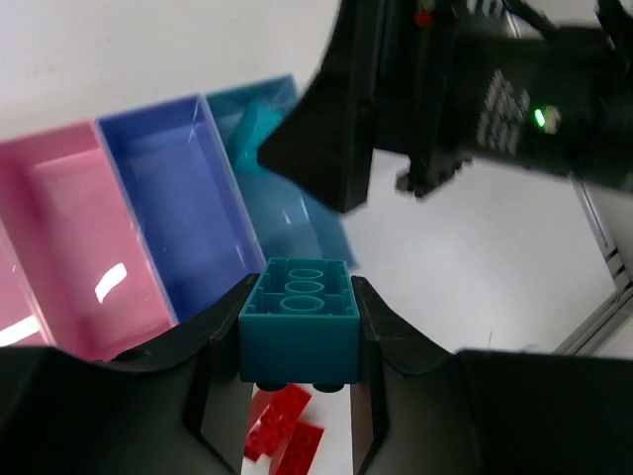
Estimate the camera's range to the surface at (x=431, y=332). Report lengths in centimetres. I'd say 43.3 cm.
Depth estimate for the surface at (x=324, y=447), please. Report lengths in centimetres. Roughly 38.9 cm from the viewpoint.
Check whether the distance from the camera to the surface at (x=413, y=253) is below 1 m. yes
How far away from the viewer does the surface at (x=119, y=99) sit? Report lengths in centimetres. 32.7 cm or so.
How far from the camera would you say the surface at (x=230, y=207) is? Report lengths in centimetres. 32.5 cm or so.
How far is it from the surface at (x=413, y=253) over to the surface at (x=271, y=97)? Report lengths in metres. I'd say 0.220 m.
